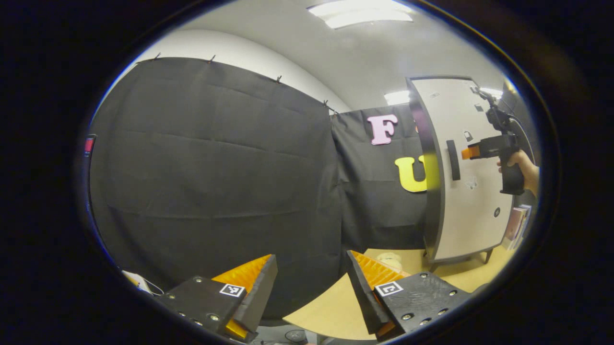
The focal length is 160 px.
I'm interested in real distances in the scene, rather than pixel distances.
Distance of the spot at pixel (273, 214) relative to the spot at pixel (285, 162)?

roughly 39.1 cm

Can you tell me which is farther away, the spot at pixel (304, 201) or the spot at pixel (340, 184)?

The farther one is the spot at pixel (340, 184).

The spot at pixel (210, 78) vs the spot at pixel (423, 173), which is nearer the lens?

The closer one is the spot at pixel (210, 78).

